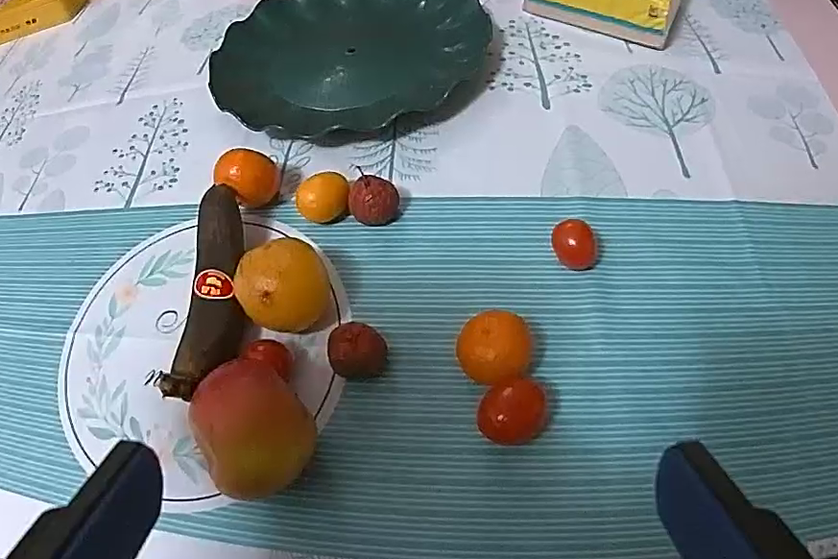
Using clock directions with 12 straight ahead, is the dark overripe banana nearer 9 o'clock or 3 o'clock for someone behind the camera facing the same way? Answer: 9 o'clock
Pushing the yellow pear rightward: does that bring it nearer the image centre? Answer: Yes
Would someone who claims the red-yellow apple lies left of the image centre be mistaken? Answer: No
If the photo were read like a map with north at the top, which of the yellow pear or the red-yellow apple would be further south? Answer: The red-yellow apple
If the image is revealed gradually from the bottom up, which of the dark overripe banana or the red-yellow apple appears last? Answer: The dark overripe banana
